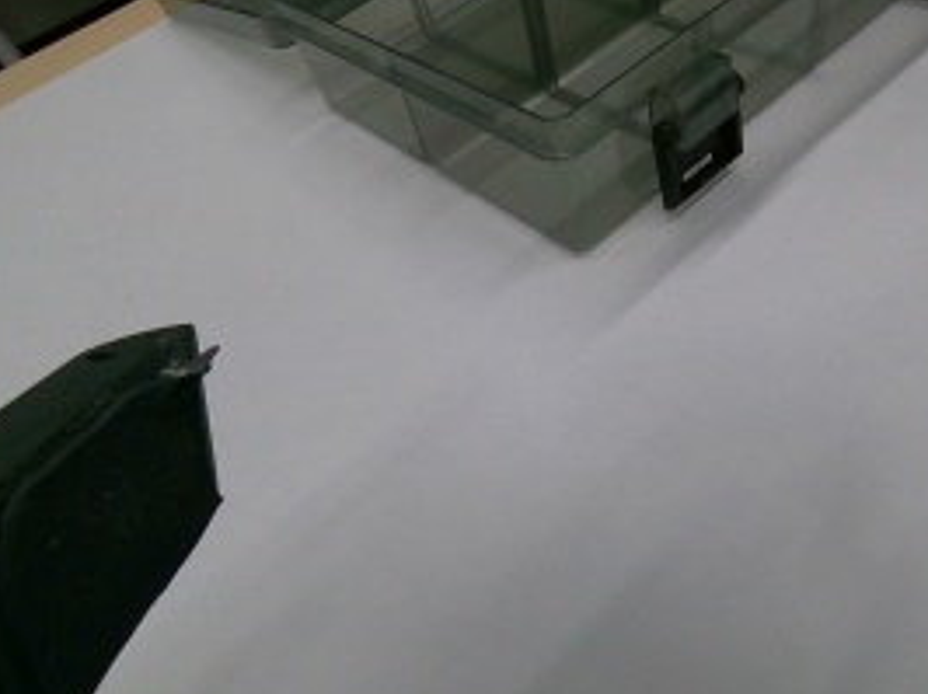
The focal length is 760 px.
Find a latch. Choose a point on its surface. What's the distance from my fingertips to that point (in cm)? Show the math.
Where the fingertips would meet: at (593, 362), depth ≈ 11.2 cm
Latch: at (692, 106), depth ≈ 17.3 cm
Ahead = object depth - fingertip depth = 17.3 - 11.2 = 6.1 cm
Right of the fingertips ≈ 2.8 cm
Down from the fingertips ≈ -5.7 cm
Total distance = √(ahead² + right² + down²) = √(6.1² + 2.8² + (-5.7)²) = 8.8 cm
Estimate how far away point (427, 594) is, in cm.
14.3
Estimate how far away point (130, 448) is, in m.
0.08
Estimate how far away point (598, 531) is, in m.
0.14
